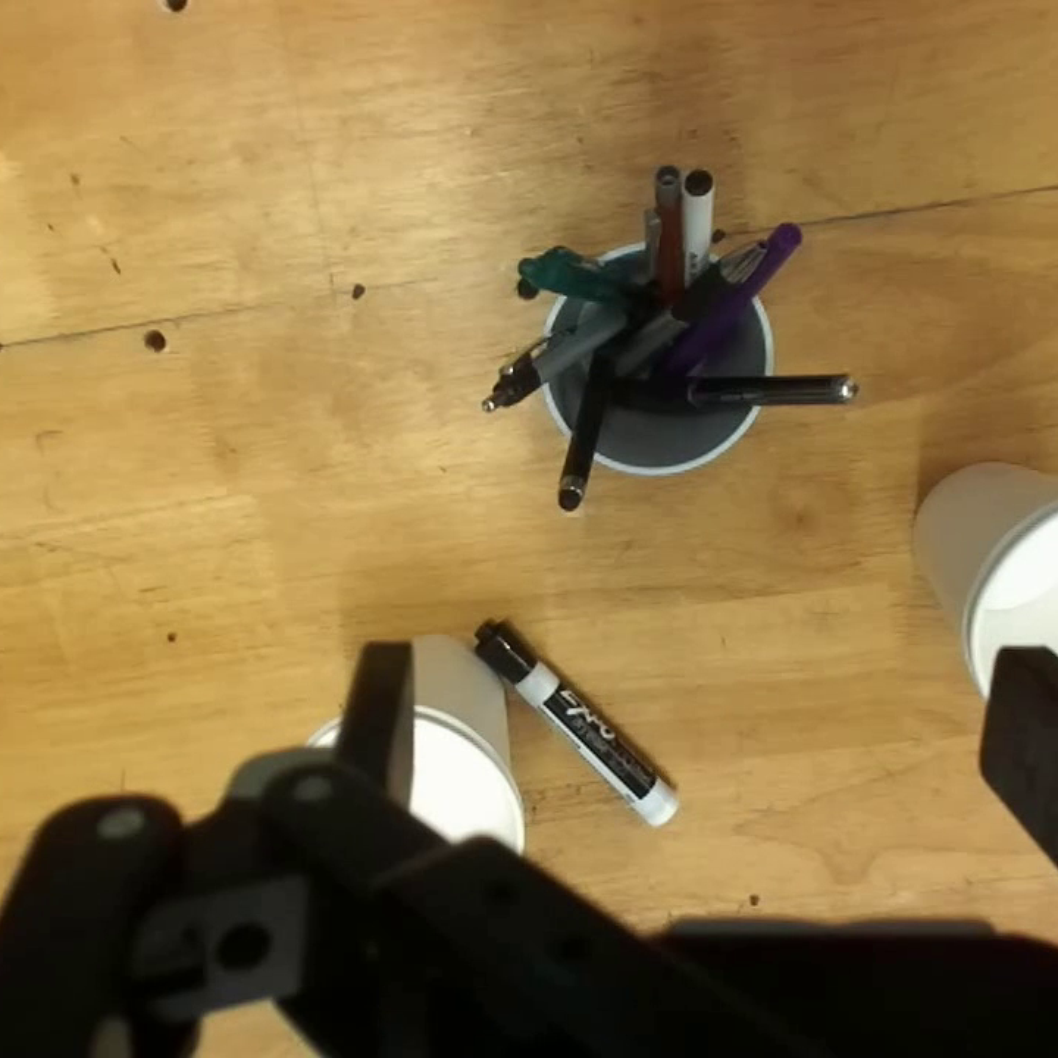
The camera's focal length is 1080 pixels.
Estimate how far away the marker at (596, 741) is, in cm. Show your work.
Real span ≈ 12.3 cm
Edges: (480, 626), (672, 816)
Span in pixels = √((672 - 480)² + (816 - 626)²) = 270 px
Distance from the camera = focal length × real span / span in pixels = 1080 × 12.3 / 270 = 49.2 cm
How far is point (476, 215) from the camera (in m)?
0.43
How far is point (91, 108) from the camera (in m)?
0.43
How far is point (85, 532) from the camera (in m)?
0.49
